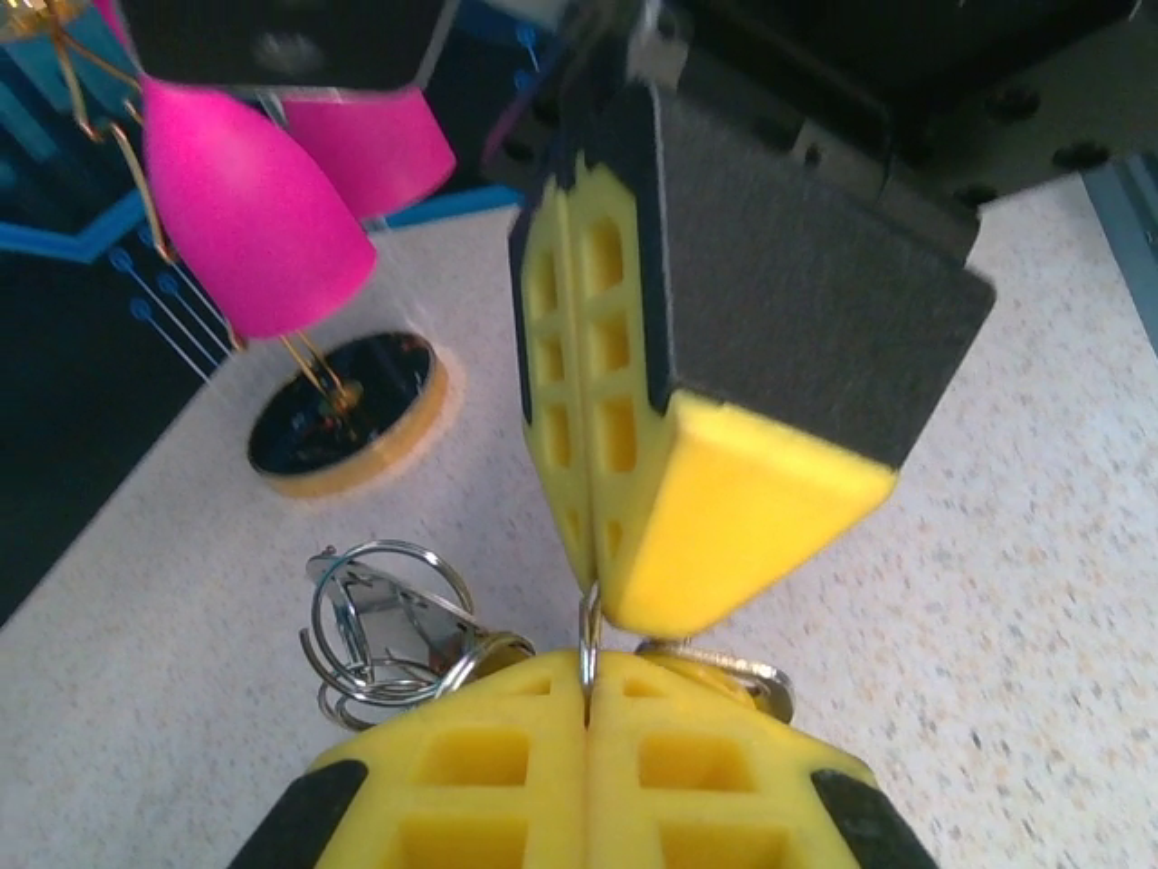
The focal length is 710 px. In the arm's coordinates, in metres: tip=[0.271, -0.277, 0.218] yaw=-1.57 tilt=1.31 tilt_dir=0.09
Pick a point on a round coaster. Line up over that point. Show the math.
Round coaster: pixel (346, 408)
Spot straight below the gripper: below the picture
Error right in the picture ~ -0.243 m
Error up in the picture ~ 0.337 m
Picture right, in the arm's axes = (cos(yaw), sin(yaw)) = (cos(-1.57), sin(-1.57)) = (0.001, -1.000)
Picture up, in the arm's axes = (-sin(yaw), cos(yaw)) = (1.000, 0.001)
Move = error right * picture right + error up * picture up = -0.243 * (0.001, -1.000) + 0.337 * (1.000, 0.001) = (0.337, 0.243) m
Goal = tip + move = (0.271, -0.277) + (0.337, 0.243) = (0.608, -0.034) m
Length of the move = sqrt(0.337**2 + 0.243**2) = 0.415 m
Lined up already (within 0.02 m)? 0.415 >= 0.02, so no
